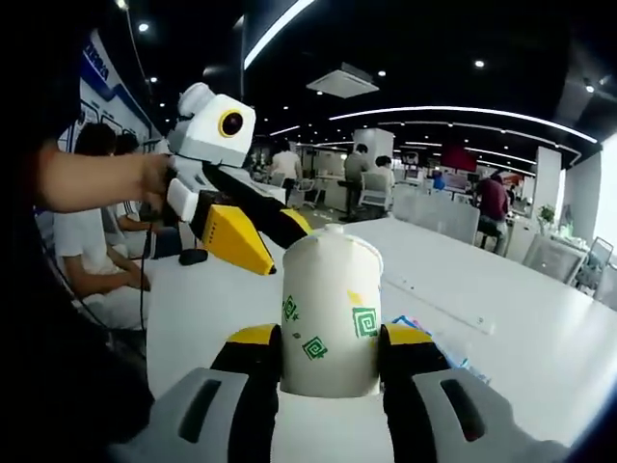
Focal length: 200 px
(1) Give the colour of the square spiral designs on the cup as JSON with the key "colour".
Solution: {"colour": "green"}
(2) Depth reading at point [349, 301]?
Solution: 98 mm.
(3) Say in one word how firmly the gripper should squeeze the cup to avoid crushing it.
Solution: Gently
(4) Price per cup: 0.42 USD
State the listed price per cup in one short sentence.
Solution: The listed price is 0.42 USD per cup.
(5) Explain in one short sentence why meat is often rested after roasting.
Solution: Resting helps the meat keep its juices when it is cut.
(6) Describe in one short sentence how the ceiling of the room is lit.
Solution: The dark ceiling has bright white strip lights and small spotlights.
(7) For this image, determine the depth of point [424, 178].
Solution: 3295 mm.
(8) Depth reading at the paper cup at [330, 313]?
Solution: 94 mm.
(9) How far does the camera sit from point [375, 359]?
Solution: 91 mm.
